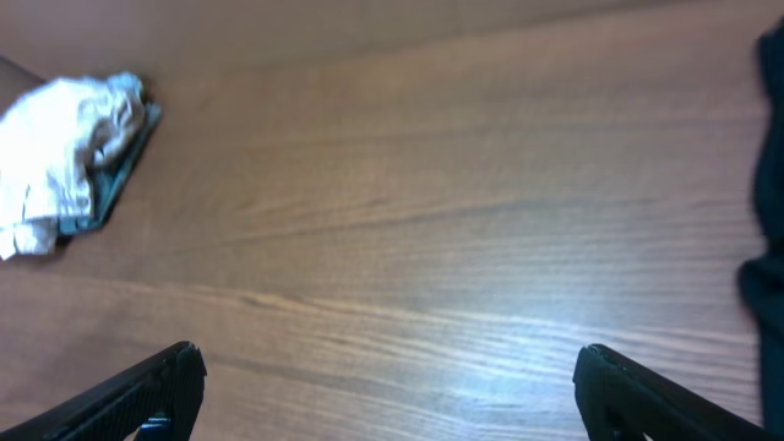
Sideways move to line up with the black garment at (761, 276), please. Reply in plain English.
About 27.8 centimeters to the right.

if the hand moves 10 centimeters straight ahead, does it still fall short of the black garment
yes

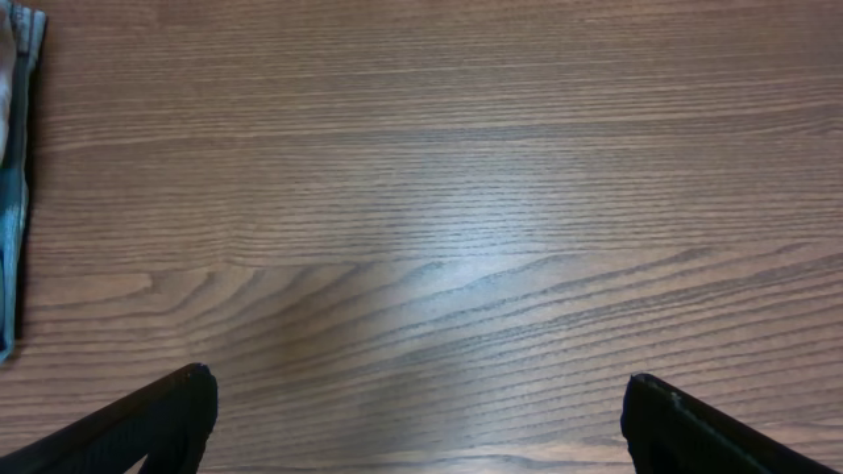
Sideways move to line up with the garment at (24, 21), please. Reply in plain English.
About 26.0 centimeters to the left.

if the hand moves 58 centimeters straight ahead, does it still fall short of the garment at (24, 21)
no

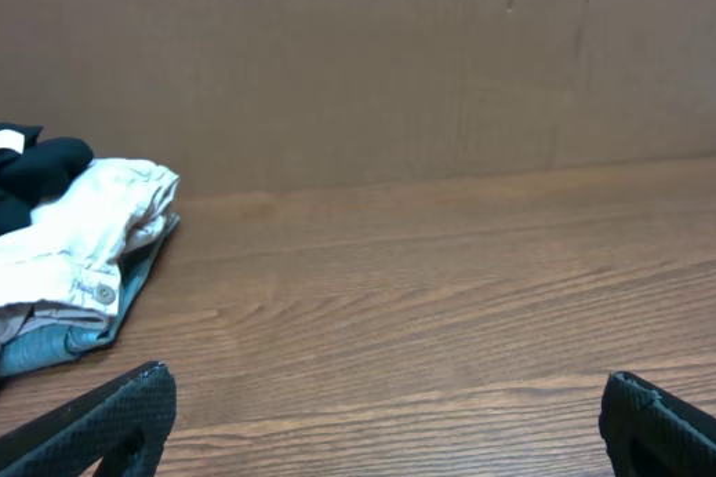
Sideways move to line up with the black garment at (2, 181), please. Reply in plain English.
About 33.0 centimeters to the left.

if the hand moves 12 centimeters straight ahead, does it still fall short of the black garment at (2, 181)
yes

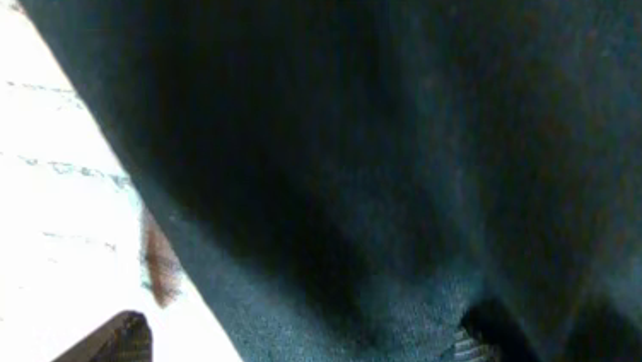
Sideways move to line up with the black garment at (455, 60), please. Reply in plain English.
About 2.0 centimeters to the right.

